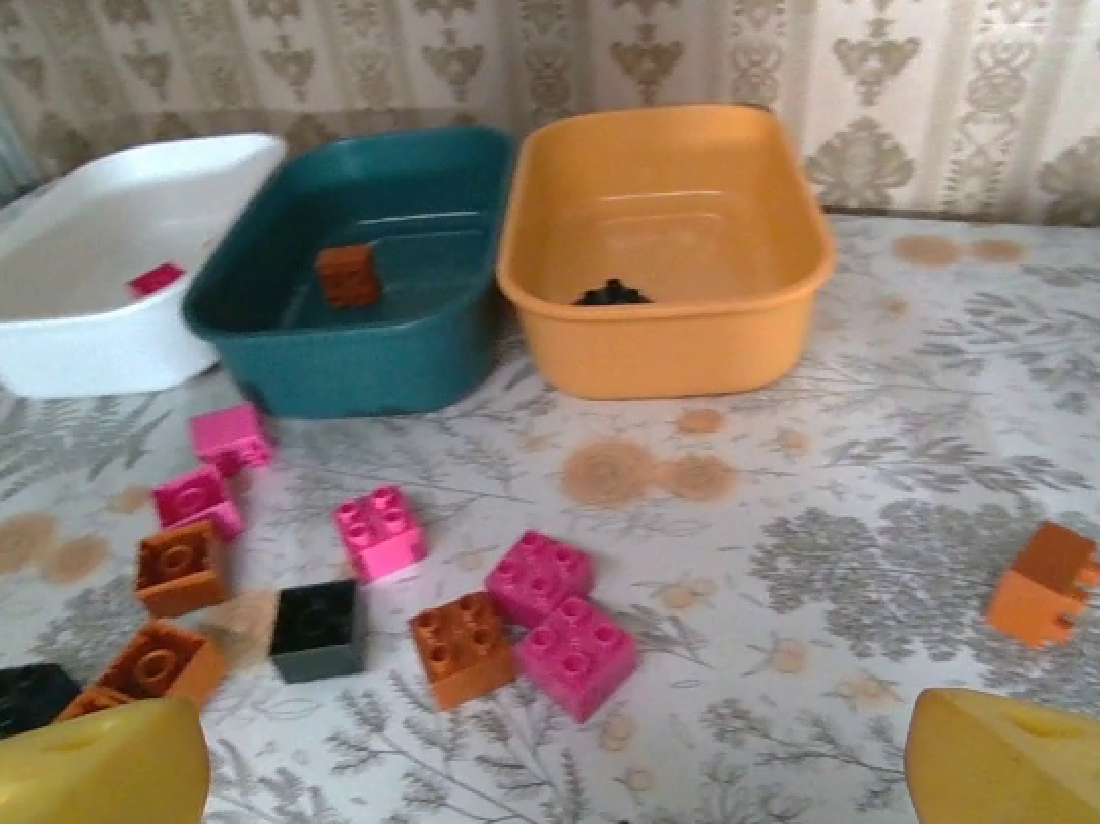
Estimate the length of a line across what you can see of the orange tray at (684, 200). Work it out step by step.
Actual size: about 16.3 cm
Edges: (498, 261), (831, 241)
Size in pixels = sqrt((831 - 498)^2 + (261 - 241)^2) = 334 px
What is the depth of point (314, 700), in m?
0.301
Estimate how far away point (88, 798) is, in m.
0.072
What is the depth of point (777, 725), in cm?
27.3
